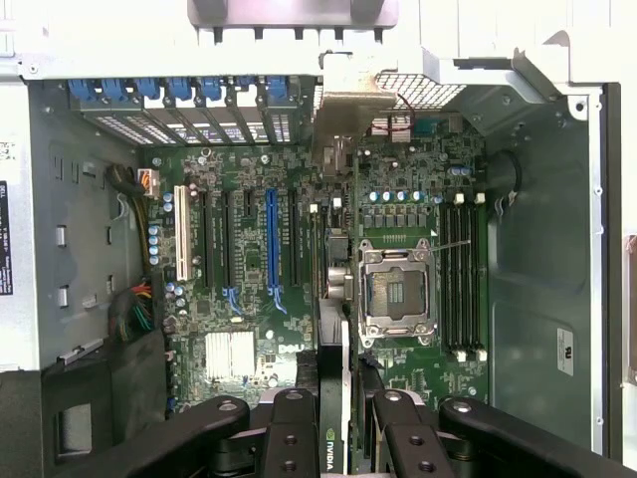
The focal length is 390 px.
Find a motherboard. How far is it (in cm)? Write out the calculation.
Location: (257, 238)
Edge pixels: (162, 283), (485, 261)
Apparent size = √((485 - 162)² + (283 - 261)²) = 324 px
True size ≈ 30.6 cm
Distance = focal length · true size / apparent size = 390 · 30.6 / 324 = 36.8 cm
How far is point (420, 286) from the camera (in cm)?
37.3
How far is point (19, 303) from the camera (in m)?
0.22
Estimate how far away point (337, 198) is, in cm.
35.1
